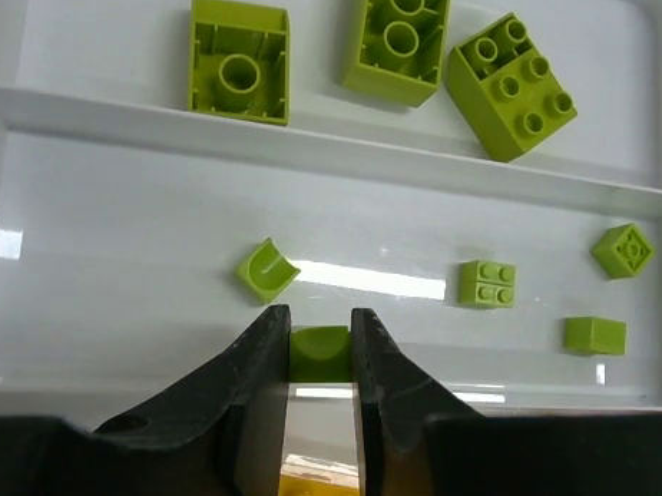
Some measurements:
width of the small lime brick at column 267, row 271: 1.6cm.
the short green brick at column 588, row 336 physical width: 1.3cm.
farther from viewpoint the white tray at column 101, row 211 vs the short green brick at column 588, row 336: The short green brick.
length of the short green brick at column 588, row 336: 2.2cm.
